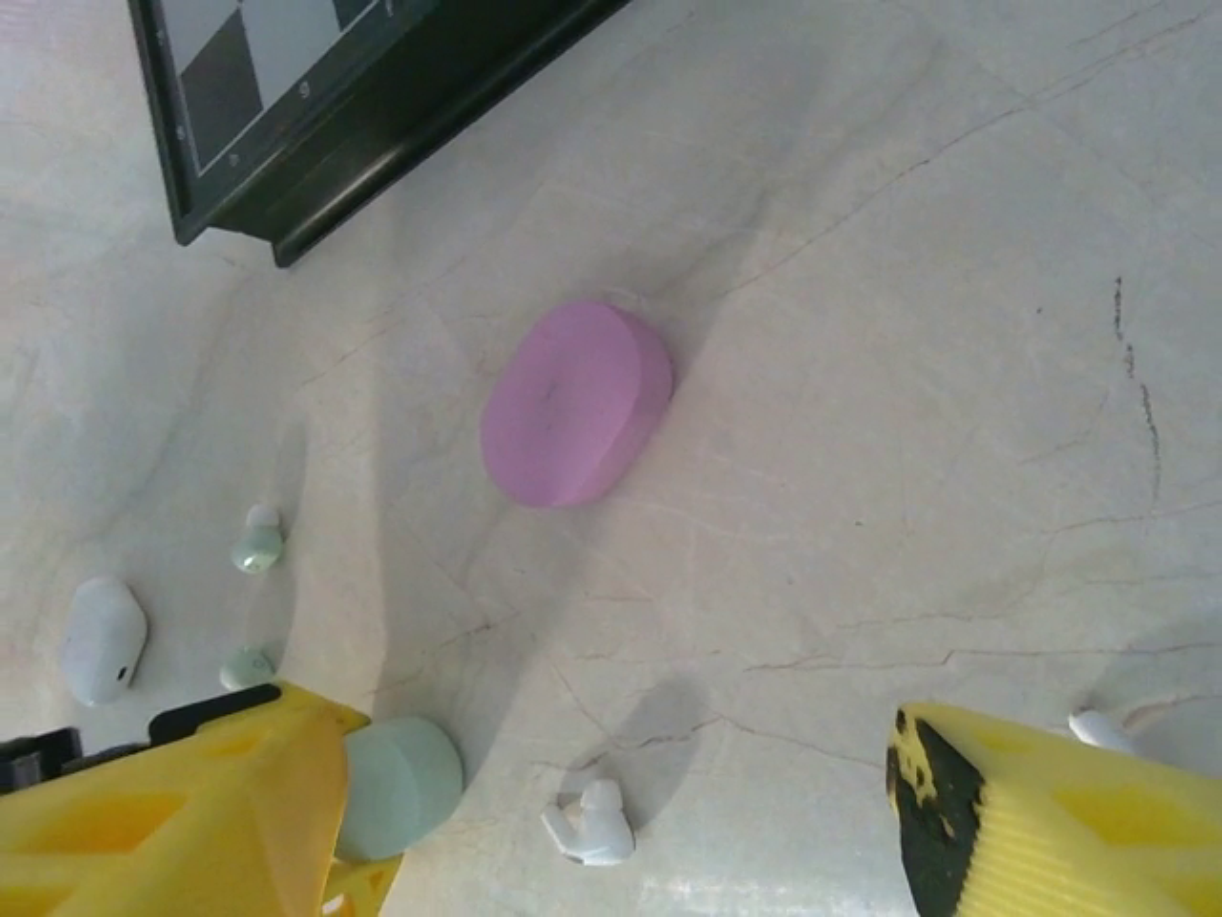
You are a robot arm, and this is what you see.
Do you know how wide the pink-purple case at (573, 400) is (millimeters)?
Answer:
44 millimeters
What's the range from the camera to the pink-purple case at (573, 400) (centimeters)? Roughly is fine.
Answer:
19 centimeters
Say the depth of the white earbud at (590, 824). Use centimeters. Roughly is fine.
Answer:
21 centimeters
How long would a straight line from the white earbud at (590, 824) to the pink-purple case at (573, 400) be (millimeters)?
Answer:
118 millimeters
